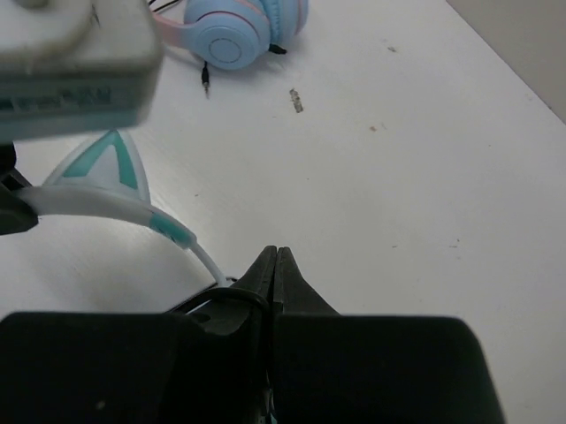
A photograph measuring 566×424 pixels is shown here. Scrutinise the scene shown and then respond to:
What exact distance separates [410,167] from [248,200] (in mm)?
207

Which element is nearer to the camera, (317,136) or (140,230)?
(140,230)

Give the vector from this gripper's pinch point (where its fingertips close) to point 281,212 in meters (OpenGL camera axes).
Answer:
(-0.004, 0.016, -0.224)

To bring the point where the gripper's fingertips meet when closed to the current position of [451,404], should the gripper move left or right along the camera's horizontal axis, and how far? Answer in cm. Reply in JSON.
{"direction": "right", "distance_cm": 1.9}

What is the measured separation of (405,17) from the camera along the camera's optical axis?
1.596 ft

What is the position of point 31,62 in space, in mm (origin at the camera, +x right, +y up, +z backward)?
(-43, 25, -57)

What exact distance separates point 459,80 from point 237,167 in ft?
1.124

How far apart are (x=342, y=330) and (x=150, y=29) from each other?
2.60 inches

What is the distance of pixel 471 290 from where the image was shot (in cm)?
41.2

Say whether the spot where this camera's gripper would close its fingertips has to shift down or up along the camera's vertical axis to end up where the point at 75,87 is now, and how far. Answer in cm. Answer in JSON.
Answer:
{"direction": "up", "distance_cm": 4.2}

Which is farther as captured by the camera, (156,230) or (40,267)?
(40,267)

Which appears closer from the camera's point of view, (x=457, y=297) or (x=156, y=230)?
(x=156, y=230)

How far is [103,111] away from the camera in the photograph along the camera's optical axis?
7.2cm

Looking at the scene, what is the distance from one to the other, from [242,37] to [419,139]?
0.249 m

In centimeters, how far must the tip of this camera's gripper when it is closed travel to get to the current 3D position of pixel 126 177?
10.1

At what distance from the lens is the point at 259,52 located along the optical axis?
14.48 inches

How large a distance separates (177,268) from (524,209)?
446mm

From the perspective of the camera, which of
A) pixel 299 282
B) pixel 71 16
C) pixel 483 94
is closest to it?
pixel 71 16

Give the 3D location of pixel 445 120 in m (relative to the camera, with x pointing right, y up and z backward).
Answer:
(0.206, 0.119, -0.461)

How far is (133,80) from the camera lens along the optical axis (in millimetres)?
68

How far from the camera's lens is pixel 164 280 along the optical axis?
0.328 metres

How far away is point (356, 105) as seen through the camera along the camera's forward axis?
43.0 centimetres

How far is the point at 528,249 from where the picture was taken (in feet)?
1.468

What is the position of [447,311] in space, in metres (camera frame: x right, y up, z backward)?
(0.181, -0.117, -0.397)

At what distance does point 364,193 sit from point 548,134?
32.4cm

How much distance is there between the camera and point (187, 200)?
35.1cm

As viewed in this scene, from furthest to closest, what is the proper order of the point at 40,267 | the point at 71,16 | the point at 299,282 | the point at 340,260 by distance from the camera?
1. the point at 340,260
2. the point at 40,267
3. the point at 299,282
4. the point at 71,16
